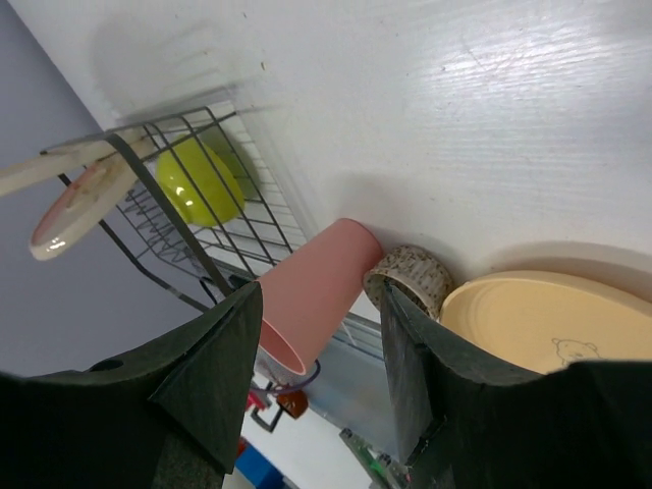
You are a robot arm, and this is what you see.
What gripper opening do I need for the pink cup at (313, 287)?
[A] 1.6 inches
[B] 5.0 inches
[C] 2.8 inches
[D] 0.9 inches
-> C
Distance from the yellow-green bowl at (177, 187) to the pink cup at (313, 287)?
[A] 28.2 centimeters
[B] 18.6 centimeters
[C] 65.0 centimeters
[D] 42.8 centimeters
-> B
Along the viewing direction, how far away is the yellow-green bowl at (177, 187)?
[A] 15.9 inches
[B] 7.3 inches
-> A
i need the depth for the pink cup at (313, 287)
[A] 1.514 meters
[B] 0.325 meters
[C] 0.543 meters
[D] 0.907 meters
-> B
